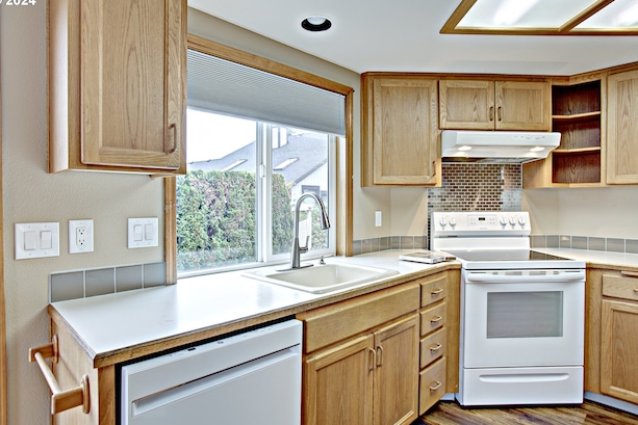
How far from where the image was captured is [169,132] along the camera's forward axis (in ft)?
4.17

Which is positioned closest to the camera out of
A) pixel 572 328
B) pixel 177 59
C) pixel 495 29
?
pixel 177 59

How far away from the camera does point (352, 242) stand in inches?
101

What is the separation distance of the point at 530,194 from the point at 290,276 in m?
2.05

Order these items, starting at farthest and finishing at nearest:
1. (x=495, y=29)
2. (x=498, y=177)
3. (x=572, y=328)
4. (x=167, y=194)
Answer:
(x=498, y=177) > (x=572, y=328) > (x=495, y=29) > (x=167, y=194)

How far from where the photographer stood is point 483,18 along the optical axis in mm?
1914

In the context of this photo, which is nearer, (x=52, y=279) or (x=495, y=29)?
(x=52, y=279)

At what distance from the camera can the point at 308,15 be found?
179cm

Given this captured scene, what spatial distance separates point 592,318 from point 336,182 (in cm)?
176

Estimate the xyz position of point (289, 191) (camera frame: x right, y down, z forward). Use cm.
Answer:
(-17, -12, 232)

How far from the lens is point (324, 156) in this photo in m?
2.59

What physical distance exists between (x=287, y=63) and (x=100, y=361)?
5.68ft

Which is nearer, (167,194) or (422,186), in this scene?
(167,194)

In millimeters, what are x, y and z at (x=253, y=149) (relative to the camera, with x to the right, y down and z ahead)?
(-356, -345, 2130)

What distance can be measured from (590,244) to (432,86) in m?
1.66

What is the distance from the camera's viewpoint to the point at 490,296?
2269 mm

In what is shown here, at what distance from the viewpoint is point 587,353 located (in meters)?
2.35

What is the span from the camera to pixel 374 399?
5.69 feet

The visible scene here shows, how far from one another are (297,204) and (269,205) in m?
0.19

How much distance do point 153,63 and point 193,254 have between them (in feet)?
2.98

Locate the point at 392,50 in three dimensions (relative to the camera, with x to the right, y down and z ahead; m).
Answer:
(0.42, -0.92, 2.21)

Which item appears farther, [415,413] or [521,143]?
[521,143]

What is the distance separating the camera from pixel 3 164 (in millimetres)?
1236
